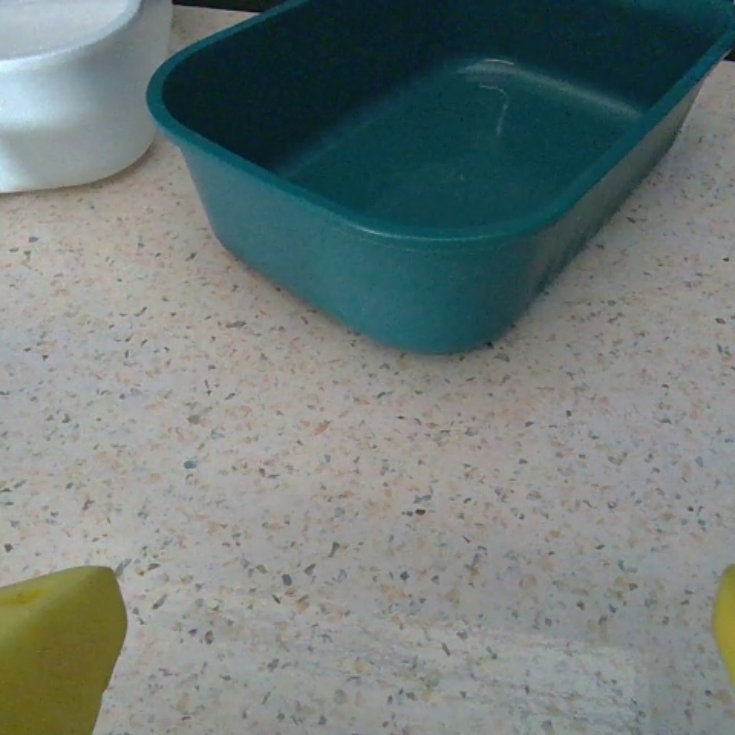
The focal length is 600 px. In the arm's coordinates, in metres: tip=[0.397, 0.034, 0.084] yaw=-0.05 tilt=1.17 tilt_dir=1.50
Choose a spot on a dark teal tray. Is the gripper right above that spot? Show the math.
Dark teal tray: at (423, 276)
Spot straight below the gripper: (405, 704)
Error right in the image ~ 0.004 m
Error up in the image ~ 0.101 m
Image right, in the arm's axes = (cos(yaw), sin(yaw)) = (cos(-0.05), sin(-0.05)) = (0.999, -0.050)
Image up, in the arm's axes = (-sin(yaw), cos(yaw)) = (0.050, 0.999)
Move = error right * image right + error up * image up = 0.004 * (0.999, -0.050) + 0.101 * (0.050, 0.999) = (0.009, 0.101) m
New position = tip + move = (0.397, 0.034) + (0.009, 0.101) = (0.406, 0.135) m
Length of the move = sqrt(0.009**2 + 0.101**2) = 0.101 m
Lined up (within 0.02 m)? 0.101 >= 0.02, so no
